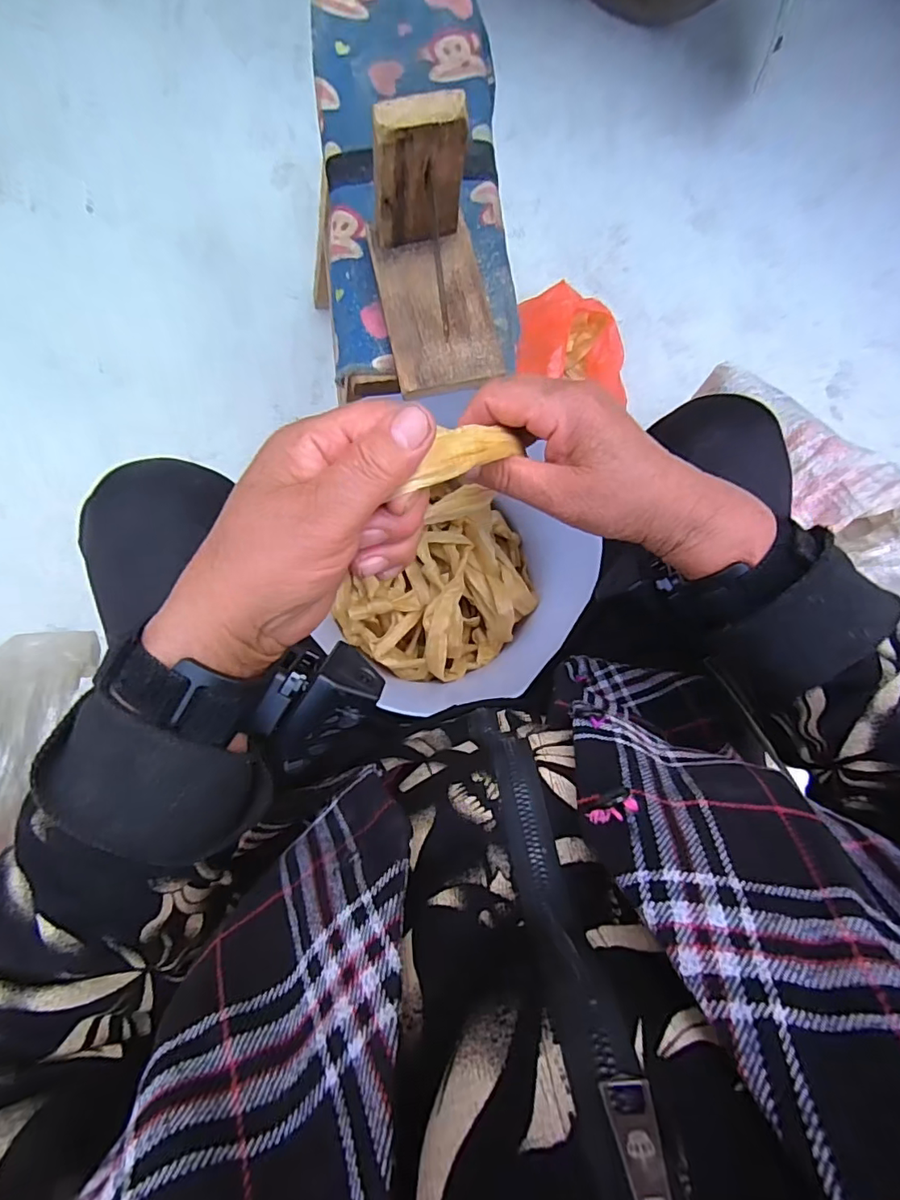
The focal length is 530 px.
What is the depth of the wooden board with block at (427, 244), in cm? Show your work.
Edges: (404, 96), (449, 390)
Actual size ≈ 19.4 cm
Size in pixels = √((449 - 404)² + (390 - 96)²) = 297 px
Depth = focal length · actual size / size in pixels = 530 · 19.4 / 297 = 34.6 cm
